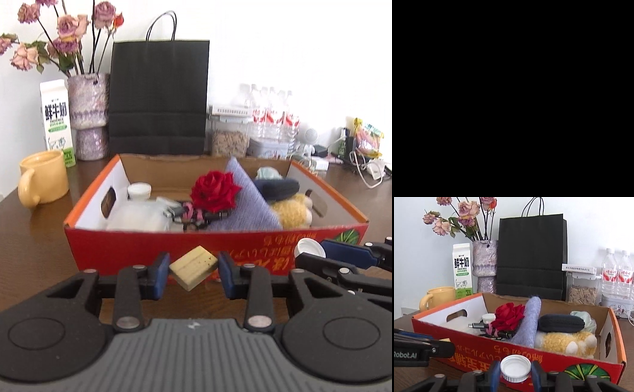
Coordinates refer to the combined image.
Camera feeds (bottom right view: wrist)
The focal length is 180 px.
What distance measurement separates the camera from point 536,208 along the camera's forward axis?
2.174 feet

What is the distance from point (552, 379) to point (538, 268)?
0.534m

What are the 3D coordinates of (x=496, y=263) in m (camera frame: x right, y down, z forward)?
(-0.069, -0.123, 0.684)

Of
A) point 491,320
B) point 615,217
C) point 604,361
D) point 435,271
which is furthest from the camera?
point 435,271

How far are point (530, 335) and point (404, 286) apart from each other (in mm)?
1250

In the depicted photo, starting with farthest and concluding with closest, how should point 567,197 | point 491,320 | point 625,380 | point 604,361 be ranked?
point 567,197
point 491,320
point 625,380
point 604,361

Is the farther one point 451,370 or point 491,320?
point 491,320

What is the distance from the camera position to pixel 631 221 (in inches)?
20.60

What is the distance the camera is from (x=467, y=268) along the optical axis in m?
0.677

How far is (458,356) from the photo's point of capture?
23.0 centimetres

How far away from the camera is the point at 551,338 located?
0.734 ft

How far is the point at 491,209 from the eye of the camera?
516 mm

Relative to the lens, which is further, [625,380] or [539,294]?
[539,294]

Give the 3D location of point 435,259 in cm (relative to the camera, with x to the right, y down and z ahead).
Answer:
(-45.5, -21.8, 94.9)

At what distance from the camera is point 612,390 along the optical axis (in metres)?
0.066

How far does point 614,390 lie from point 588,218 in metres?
0.677

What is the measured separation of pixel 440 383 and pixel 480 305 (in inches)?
14.97

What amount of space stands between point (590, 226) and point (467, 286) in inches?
21.08

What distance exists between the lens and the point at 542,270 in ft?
1.963

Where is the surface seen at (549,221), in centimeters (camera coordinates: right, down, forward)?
(12.0, -25.6, 55.9)

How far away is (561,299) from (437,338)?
44.1 centimetres

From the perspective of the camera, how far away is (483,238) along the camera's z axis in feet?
2.290

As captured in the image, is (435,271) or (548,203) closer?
(548,203)
